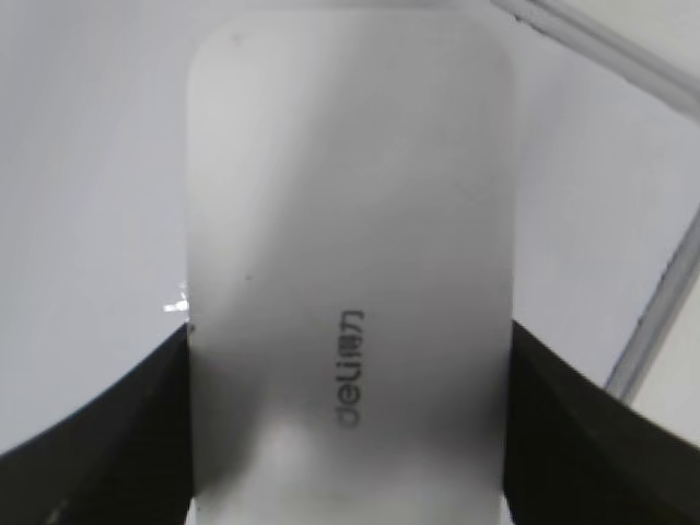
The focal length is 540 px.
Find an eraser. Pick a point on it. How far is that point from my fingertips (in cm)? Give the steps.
Where the fingertips would meet: at (347, 355), depth ~ 12.1 cm
Eraser: at (350, 272), depth ~ 9.8 cm
Forward = object depth - fingertip depth = 9.8 - 12.1 = -2.3 cm
Right of the fingertips ~ 0.1 cm
Down from the fingertips ~ -2.0 cm
Distance = sqrt(forward**2 + right**2 + down**2) = sqrt((-2.3)**2 + 0.1**2 + (-2.0)**2) = 3.0 cm
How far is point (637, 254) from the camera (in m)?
0.301
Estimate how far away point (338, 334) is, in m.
0.100
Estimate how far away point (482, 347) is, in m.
0.100
